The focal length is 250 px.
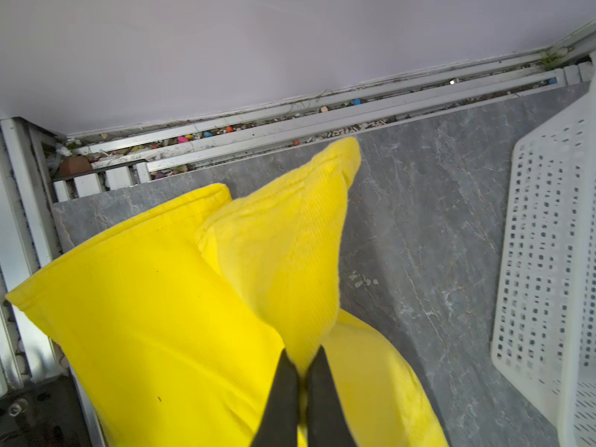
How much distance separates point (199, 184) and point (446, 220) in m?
0.295

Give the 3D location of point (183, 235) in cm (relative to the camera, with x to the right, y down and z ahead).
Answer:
(-11.3, 1.1, 24.7)

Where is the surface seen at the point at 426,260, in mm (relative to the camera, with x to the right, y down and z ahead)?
(157, 43, 310)

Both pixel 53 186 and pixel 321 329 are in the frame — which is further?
pixel 53 186

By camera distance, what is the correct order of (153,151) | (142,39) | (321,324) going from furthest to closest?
(153,151) → (142,39) → (321,324)

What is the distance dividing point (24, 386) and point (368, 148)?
408mm

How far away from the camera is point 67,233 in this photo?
0.777 feet

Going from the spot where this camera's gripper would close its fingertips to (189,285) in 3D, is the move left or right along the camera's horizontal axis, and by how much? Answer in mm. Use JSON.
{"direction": "left", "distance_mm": 106}

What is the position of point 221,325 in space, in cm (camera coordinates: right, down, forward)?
(-7.7, 9.5, 25.3)

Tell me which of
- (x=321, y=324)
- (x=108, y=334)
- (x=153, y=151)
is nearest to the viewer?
(x=321, y=324)

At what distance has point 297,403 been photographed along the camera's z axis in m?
0.070

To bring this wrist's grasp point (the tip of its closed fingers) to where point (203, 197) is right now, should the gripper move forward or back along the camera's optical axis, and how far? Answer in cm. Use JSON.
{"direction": "forward", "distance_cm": 15.6}

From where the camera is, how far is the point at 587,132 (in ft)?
0.752

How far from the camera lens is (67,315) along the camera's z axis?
0.229 metres

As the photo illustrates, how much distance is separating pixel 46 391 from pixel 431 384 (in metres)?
0.409

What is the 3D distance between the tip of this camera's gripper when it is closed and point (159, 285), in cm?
20.1

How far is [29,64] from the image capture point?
0.588 feet

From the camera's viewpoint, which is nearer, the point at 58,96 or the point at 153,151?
the point at 58,96

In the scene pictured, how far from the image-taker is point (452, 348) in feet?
1.033

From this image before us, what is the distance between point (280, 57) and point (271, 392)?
0.863 feet

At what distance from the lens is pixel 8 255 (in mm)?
227

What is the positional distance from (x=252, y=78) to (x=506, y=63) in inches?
15.86

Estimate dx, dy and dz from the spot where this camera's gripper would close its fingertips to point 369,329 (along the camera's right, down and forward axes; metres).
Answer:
(0.080, 0.059, 0.185)

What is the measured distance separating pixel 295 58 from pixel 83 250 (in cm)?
26.5

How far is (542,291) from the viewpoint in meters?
0.258

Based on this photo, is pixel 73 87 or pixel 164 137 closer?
pixel 73 87

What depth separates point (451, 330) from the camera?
0.315m
